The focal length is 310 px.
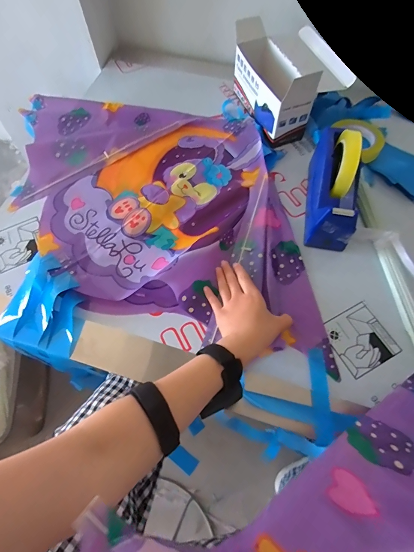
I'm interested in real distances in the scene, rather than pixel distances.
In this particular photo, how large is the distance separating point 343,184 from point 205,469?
732 millimetres

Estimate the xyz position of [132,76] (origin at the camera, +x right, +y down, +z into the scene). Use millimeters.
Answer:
(-186, -497, 771)

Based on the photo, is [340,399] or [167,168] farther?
[167,168]

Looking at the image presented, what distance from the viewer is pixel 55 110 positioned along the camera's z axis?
718mm

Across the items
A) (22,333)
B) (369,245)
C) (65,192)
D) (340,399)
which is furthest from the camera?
(65,192)

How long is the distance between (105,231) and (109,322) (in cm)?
17.3

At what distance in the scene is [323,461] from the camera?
28.3 centimetres

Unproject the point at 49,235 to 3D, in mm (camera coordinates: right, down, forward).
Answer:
(-281, -73, 554)

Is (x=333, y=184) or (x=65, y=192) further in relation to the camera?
(x=65, y=192)

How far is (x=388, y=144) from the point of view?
0.667 metres

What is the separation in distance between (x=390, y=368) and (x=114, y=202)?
0.544m

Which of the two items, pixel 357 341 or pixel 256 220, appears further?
pixel 256 220

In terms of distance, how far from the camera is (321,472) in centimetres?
27.3

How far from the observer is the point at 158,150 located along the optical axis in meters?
0.648

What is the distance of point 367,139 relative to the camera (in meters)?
0.635

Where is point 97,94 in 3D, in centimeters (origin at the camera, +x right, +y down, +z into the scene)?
(-26.8, -44.1, 75.6)

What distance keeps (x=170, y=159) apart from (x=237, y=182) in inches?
5.87

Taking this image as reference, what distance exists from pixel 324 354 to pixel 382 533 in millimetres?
256

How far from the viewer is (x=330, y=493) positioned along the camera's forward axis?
0.838 ft

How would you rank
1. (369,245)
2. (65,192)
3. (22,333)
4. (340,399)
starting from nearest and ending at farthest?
1. (340,399)
2. (22,333)
3. (369,245)
4. (65,192)

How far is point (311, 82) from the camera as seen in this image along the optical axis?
0.560 meters

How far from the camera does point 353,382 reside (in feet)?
1.483

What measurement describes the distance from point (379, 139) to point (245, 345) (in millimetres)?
529
